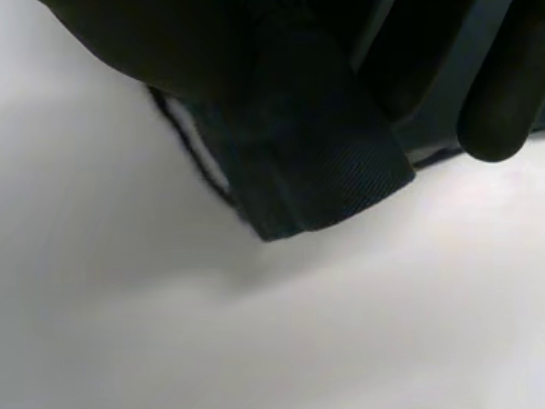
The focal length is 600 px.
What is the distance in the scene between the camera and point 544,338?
0.834ft

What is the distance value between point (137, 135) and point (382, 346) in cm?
11.7

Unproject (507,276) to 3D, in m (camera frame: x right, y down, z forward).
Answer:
(0.101, 0.031, 0.254)

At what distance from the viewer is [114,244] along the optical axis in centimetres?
19.8

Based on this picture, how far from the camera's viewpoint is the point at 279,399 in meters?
0.208

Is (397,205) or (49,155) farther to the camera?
(397,205)

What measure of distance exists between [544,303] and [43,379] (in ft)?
0.655

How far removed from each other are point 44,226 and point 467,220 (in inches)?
6.50

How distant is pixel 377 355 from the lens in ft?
0.735

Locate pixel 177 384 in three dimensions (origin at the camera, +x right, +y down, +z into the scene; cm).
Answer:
(-3.0, 5.6, 19.7)

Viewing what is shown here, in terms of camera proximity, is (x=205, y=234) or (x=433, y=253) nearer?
(x=205, y=234)

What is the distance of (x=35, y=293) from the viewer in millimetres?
187

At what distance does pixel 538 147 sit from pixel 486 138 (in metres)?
0.173

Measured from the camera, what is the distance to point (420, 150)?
0.245 meters

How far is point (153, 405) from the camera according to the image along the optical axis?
0.194 meters

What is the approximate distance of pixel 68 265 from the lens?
0.192 metres

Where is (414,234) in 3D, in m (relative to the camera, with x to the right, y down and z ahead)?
(0.057, 0.012, 0.240)

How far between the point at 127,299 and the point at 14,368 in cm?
3.6

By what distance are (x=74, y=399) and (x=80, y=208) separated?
0.187 ft

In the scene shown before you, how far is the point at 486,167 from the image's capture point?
261mm

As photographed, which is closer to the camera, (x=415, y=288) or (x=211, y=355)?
(x=211, y=355)
